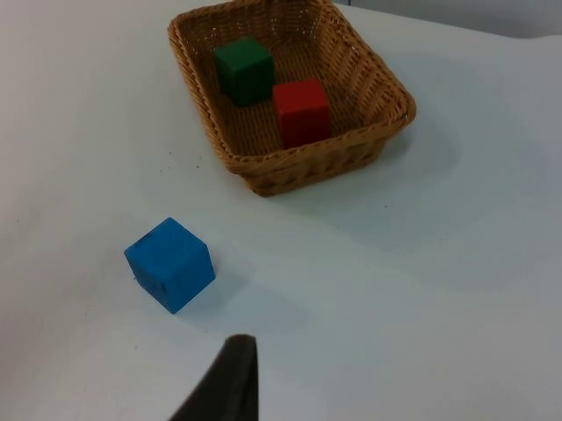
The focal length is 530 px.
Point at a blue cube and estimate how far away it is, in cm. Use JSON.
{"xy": [171, 264], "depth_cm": 42.3}
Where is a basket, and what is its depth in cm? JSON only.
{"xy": [299, 167], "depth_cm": 49.5}
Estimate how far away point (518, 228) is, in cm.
48.3
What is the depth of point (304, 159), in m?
0.47
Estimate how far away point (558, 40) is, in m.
0.67
